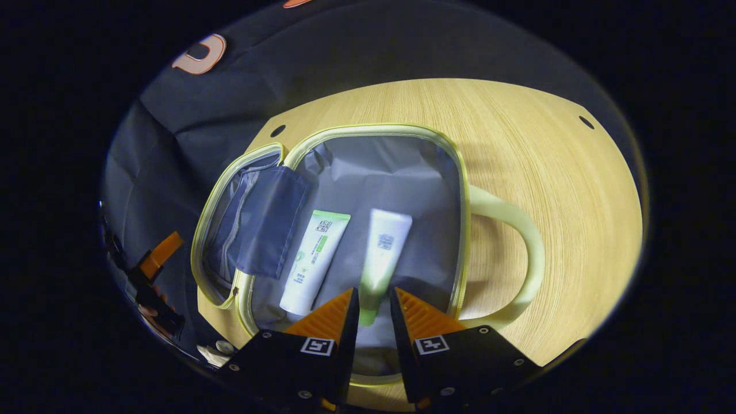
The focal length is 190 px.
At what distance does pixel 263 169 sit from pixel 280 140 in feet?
0.62

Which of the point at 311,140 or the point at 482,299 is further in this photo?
the point at 311,140

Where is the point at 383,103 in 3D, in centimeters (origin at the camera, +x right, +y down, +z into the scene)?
(4.2, -30.0, 33.3)

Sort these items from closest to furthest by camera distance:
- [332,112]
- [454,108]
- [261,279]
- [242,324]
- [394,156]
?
[242,324] → [261,279] → [394,156] → [454,108] → [332,112]

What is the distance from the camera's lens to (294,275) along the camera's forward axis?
0.590ft

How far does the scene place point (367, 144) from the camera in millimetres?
203

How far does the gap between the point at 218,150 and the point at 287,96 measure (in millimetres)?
311

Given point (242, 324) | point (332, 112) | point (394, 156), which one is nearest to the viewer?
point (242, 324)

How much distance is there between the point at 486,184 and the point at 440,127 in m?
0.14

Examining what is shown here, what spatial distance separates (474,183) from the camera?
0.21 meters

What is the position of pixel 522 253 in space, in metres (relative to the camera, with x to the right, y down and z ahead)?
(0.174, 0.035, 0.154)

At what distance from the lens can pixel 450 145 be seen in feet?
0.50

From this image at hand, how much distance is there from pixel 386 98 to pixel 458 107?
0.17m

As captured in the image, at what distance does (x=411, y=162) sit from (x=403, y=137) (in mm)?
34

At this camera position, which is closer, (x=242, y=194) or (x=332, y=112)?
(x=242, y=194)

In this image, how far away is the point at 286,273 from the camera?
189 millimetres

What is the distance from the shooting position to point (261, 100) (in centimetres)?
37.3

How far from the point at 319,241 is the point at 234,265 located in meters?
0.14

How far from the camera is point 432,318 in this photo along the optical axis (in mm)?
93

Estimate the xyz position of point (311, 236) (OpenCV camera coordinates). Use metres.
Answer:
(-0.057, 0.013, 0.200)

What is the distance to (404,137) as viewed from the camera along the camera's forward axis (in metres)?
0.18

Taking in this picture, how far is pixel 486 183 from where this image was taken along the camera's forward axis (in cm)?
20.2

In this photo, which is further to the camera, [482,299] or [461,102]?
[461,102]
